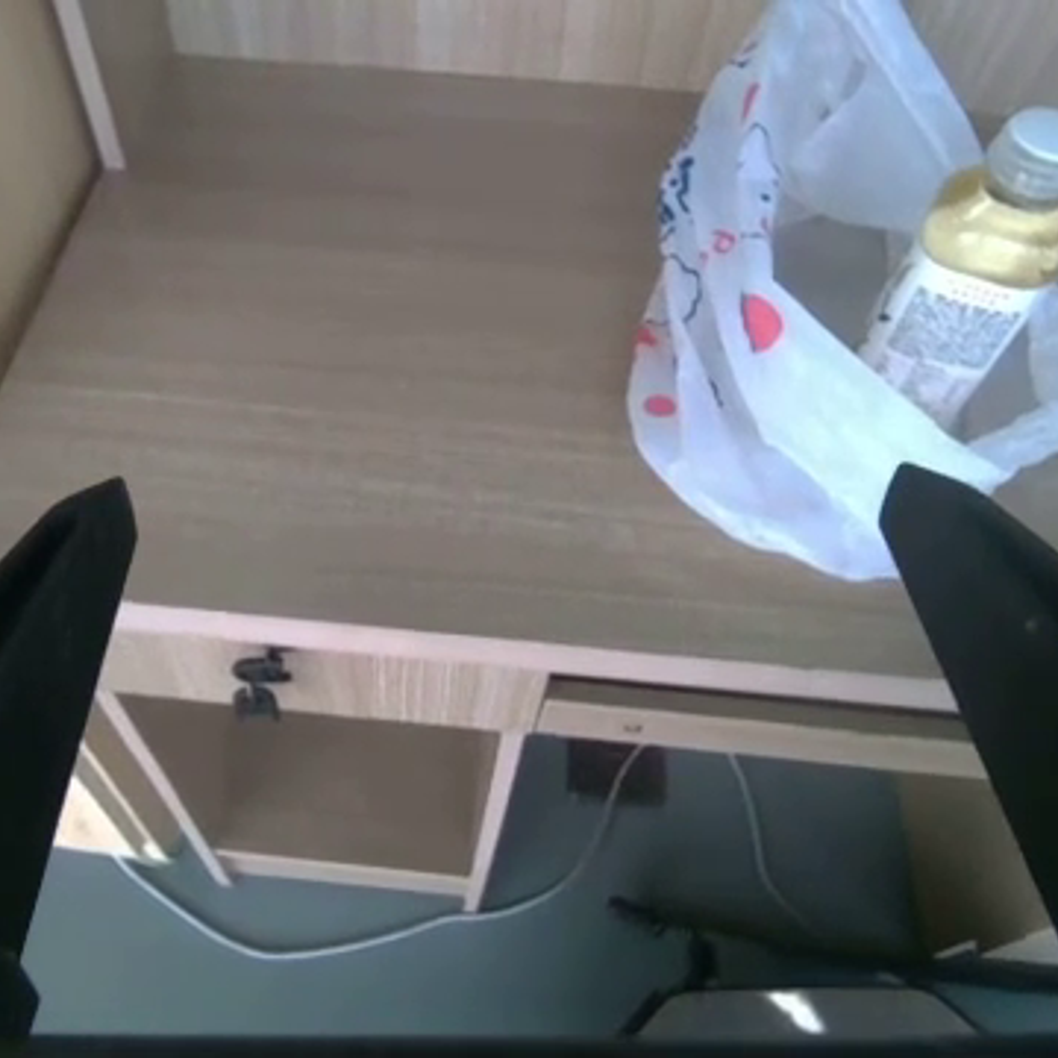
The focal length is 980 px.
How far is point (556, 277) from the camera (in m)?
0.59
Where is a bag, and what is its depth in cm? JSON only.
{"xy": [777, 430], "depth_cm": 45.2}
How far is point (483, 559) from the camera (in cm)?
47.8
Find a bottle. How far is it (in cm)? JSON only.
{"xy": [991, 251], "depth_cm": 41.8}
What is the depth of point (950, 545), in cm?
11.5
